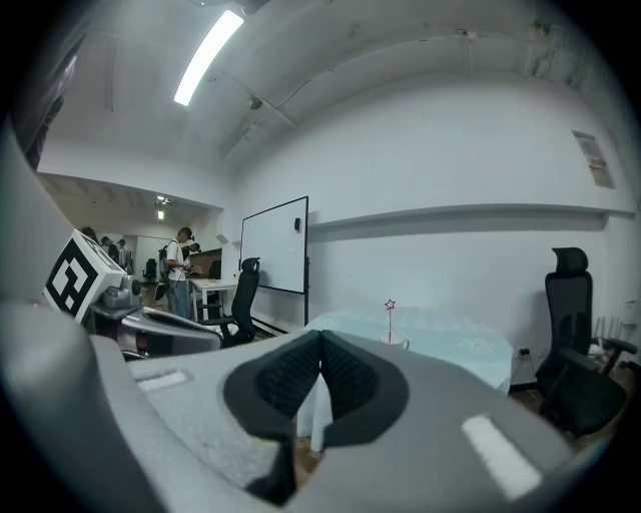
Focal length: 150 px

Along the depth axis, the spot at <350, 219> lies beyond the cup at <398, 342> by 86cm.
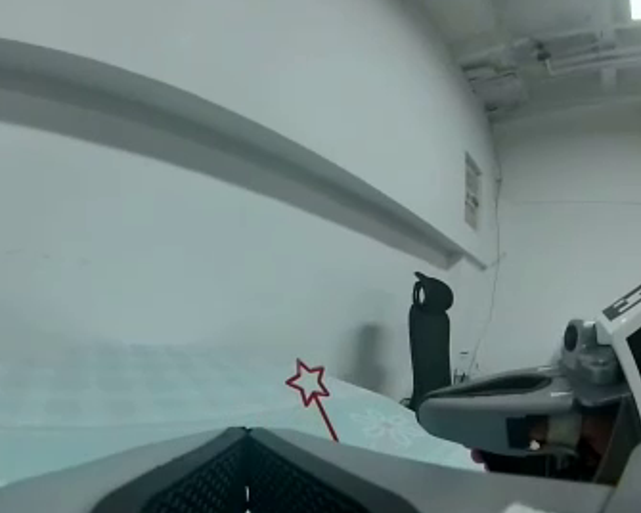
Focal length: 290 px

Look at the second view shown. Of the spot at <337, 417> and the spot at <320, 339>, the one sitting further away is the spot at <320, 339>.
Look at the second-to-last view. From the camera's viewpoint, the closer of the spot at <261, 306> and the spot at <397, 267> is the spot at <397, 267>.
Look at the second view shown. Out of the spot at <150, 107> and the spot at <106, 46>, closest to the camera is the spot at <106, 46>.
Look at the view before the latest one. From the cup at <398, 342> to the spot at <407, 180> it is 112cm.
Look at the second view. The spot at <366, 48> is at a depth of 130cm.
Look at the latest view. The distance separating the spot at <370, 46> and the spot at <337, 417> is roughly 159cm.
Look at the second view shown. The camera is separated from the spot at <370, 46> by 132cm.
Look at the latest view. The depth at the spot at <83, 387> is 39cm.
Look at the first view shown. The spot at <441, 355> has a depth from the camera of 41cm.
